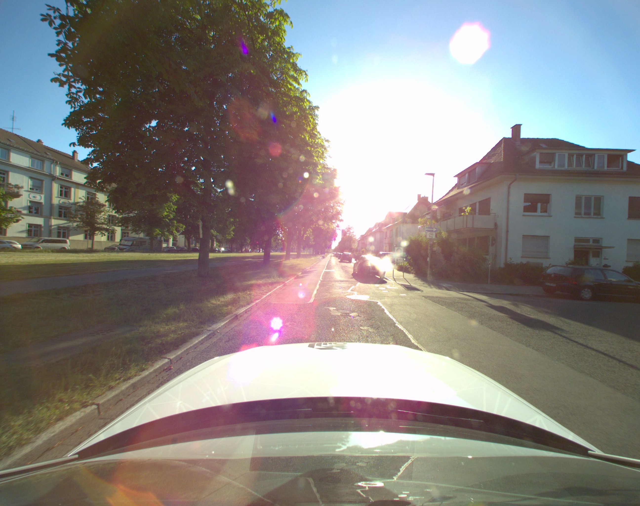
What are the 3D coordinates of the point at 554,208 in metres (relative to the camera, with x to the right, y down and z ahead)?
(15.20, -2.83, 15.84)

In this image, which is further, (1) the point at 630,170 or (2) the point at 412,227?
(2) the point at 412,227

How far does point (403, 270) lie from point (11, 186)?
50.1m

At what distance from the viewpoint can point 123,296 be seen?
6.40m

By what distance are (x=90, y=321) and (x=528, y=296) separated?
47.8 feet

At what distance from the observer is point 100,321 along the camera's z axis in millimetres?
4525

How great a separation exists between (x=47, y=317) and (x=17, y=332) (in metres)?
0.77

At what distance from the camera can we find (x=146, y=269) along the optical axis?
1181 centimetres

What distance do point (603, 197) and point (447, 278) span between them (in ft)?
38.2

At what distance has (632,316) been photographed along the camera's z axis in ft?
22.5

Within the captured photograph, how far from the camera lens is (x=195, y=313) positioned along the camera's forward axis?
5.51 metres

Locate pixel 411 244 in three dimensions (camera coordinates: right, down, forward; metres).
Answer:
(8.18, -0.62, 22.39)

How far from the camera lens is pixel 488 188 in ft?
57.7

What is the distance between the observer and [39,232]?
3550 cm

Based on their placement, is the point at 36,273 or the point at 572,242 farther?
the point at 572,242

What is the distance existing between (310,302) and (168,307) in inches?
144

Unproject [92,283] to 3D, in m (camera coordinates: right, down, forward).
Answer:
(-7.08, 0.96, 7.32)

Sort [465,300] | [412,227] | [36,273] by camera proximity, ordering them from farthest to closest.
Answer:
1. [412,227]
2. [36,273]
3. [465,300]

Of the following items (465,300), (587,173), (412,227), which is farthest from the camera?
(412,227)

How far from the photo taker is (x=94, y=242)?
43.6 meters

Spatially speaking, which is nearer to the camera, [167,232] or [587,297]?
[587,297]

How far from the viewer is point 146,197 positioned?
6.98m

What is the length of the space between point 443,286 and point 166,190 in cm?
1302
